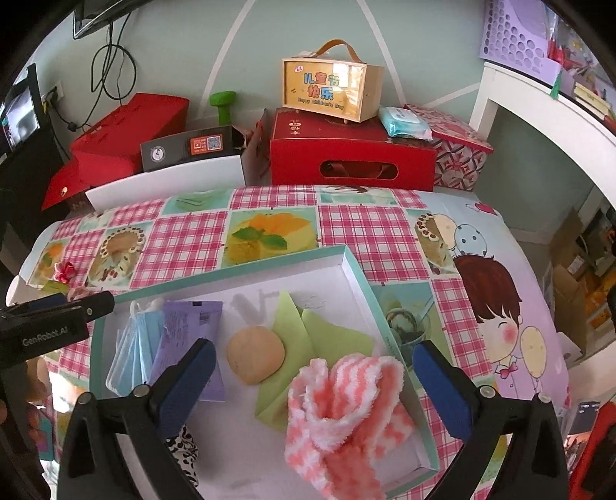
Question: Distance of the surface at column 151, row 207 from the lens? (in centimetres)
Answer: 31.8 centimeters

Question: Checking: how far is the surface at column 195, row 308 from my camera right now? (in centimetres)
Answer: 21.1 centimeters

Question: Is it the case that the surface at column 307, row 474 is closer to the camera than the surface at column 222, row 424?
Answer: yes

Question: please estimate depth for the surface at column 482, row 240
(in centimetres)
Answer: 28.5 centimeters

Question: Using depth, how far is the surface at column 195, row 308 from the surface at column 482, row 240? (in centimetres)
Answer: 38.4 centimeters

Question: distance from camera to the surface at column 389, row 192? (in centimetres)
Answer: 35.0 centimeters

